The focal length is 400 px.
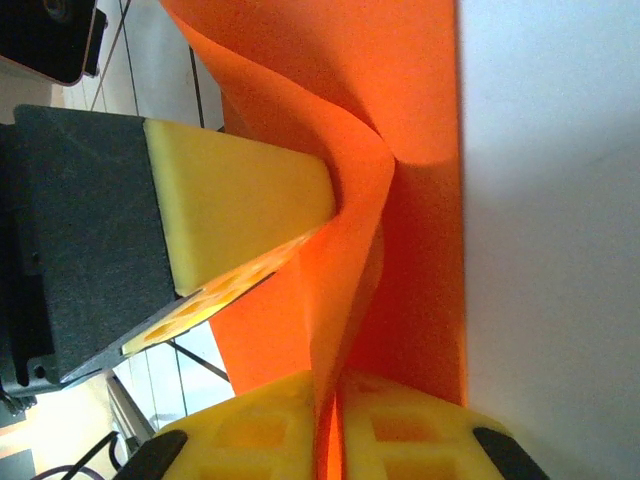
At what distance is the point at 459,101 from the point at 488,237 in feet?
0.077

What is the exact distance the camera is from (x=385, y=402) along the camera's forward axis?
7.3 centimetres

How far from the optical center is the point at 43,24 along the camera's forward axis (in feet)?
0.373

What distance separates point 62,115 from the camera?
0.251 feet

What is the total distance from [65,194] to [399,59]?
7.0 cm

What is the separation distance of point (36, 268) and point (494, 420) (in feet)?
0.323

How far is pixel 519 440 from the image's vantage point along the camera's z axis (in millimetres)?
66

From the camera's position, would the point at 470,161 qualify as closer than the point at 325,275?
Yes

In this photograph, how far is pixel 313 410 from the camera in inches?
2.87

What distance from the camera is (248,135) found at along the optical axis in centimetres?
12.6

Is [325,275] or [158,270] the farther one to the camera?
[325,275]

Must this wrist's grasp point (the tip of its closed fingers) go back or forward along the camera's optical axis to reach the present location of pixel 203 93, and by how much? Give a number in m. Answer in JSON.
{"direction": "forward", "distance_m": 0.060}

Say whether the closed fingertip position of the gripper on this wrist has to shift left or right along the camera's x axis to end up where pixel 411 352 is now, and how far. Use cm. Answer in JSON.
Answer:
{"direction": "right", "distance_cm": 1.7}

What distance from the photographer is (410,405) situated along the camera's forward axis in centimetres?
7.2

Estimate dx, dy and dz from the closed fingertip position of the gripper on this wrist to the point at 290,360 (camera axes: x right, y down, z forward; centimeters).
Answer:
(-1.1, 0.0, 2.5)

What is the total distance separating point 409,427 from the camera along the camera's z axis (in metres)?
0.071

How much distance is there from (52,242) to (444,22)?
83mm

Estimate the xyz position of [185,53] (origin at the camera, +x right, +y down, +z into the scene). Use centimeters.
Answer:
(-5.5, -7.9, 16.2)

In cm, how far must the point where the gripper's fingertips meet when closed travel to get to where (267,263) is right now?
3.3

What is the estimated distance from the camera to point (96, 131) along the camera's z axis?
75 mm

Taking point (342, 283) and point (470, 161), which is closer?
point (470, 161)

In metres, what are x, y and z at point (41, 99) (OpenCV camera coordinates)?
(-0.090, -0.047, 0.126)

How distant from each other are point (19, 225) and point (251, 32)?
0.077 m

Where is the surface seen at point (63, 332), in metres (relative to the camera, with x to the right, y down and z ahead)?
(-0.051, 0.018, 0.078)
